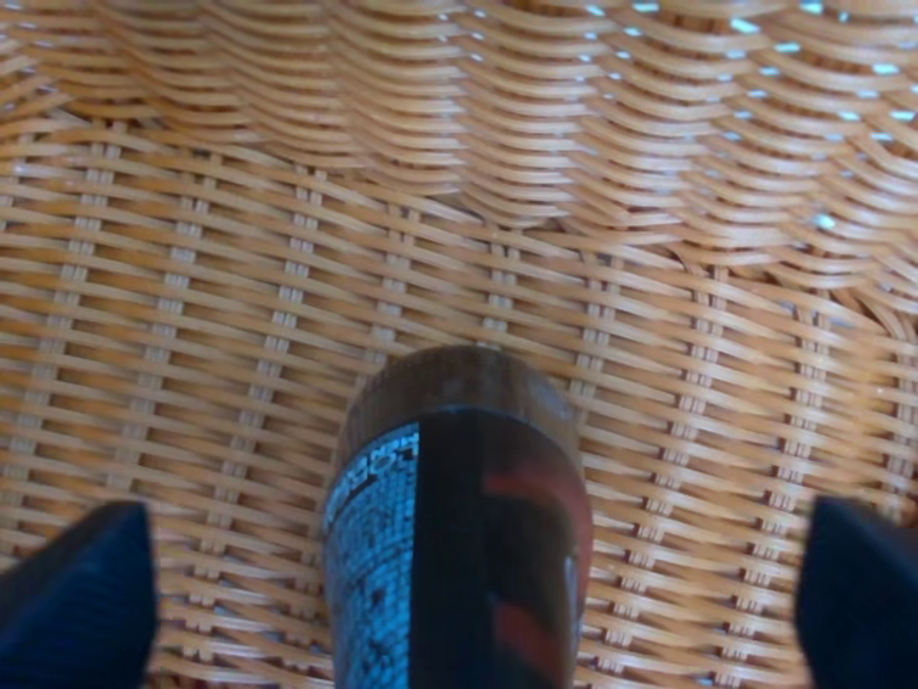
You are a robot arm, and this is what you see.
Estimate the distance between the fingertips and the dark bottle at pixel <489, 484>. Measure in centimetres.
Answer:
Close to 1.8 cm.
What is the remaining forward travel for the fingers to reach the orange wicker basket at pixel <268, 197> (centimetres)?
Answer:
9.6 cm or so.
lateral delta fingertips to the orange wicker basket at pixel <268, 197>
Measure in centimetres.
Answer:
Roughly 4.7 cm to the left.
